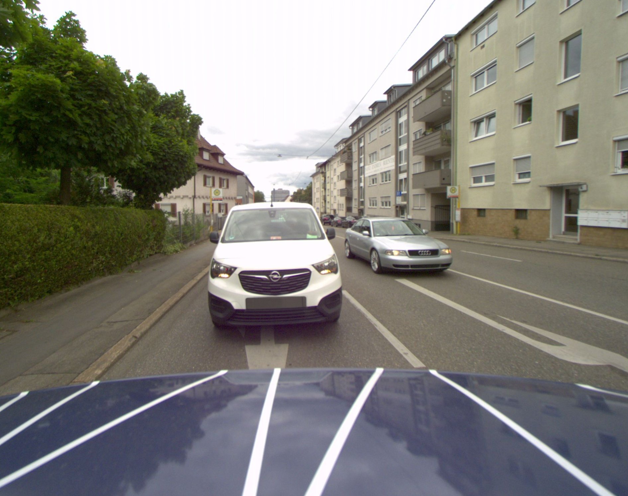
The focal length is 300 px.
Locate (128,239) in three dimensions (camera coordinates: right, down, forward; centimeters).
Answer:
(-479, -20, 736)

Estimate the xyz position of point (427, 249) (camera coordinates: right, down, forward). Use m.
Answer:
(2.80, -0.01, 7.98)

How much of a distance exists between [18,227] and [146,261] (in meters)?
5.05

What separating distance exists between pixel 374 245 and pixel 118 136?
21.3 ft

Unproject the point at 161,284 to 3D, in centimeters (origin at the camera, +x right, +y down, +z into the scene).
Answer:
(-355, 86, 681)

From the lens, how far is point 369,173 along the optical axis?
3915 cm

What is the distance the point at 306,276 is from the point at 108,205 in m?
8.52

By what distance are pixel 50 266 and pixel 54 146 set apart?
2036 mm

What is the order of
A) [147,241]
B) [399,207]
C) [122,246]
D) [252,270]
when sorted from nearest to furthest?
1. [252,270]
2. [122,246]
3. [147,241]
4. [399,207]

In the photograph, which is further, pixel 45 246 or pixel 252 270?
pixel 45 246

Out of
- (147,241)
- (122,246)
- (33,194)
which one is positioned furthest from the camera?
(33,194)

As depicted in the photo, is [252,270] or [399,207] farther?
[399,207]

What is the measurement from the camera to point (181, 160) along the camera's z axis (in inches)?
360

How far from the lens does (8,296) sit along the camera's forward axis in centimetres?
392

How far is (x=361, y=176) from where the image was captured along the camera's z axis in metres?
42.9

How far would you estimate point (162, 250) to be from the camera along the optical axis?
10192mm

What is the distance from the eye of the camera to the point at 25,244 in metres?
4.07

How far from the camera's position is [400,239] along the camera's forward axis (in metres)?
8.66

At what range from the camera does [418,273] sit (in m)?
8.36

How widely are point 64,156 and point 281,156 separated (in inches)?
1174

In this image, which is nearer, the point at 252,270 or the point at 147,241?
the point at 252,270

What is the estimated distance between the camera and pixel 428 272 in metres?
8.52

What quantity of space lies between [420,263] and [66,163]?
308 inches
